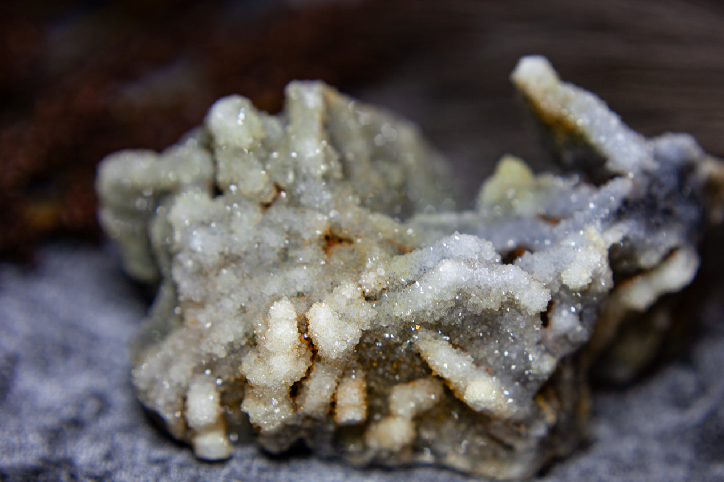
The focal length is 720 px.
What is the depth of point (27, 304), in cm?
11.8
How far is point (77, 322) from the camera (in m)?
0.118
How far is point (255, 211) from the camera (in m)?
0.093
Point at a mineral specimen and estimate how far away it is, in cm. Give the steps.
Position in the image: (393, 278)
Endpoints: (136, 278), (695, 254)
Span in pixels = √((695 − 136)² + (278 − 254)²) = 560 px
Physical span ≈ 7.2 cm
Depth = focal length × physical span / span in pixels = 720 × 7.2 / 560 = 9.3 cm
